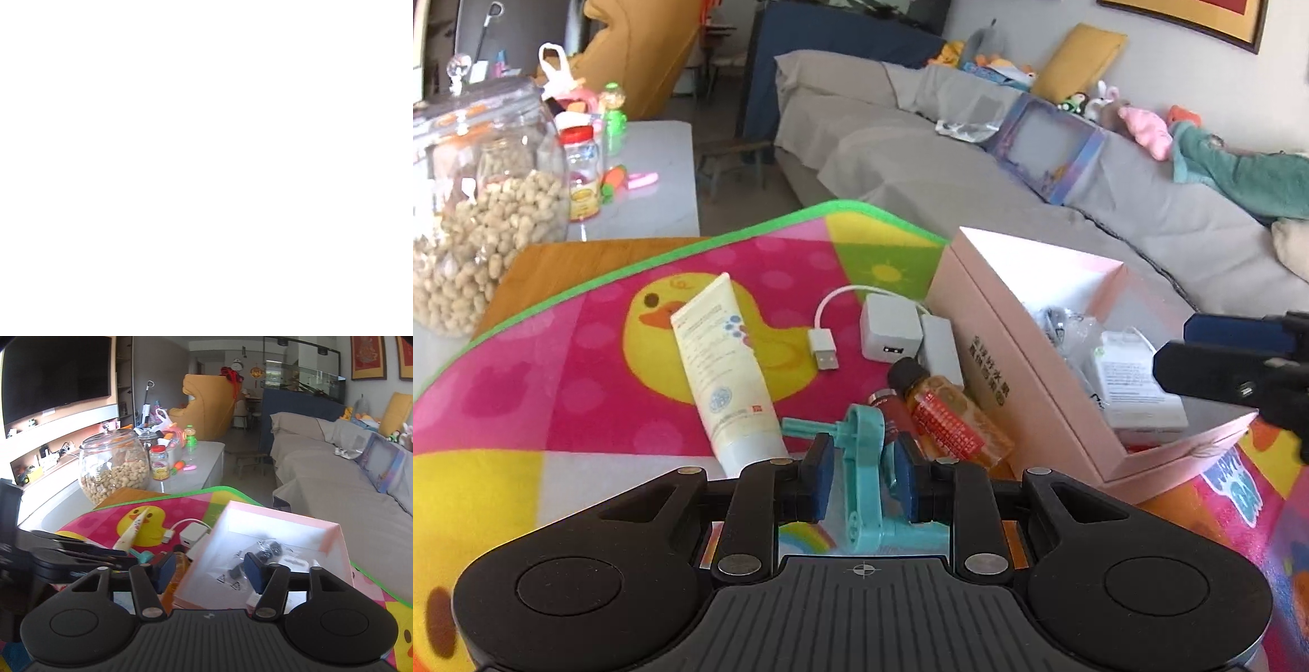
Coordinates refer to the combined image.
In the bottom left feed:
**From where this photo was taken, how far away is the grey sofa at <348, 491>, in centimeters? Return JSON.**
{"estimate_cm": 69.2}

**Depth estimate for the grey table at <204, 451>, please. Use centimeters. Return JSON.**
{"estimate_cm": 119.1}

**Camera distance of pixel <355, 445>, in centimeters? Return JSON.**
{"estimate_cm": 113.7}

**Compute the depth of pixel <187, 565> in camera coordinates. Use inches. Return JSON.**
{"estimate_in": 10.6}

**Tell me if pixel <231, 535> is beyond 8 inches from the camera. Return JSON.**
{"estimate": true}

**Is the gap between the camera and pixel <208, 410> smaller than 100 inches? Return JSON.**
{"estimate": true}

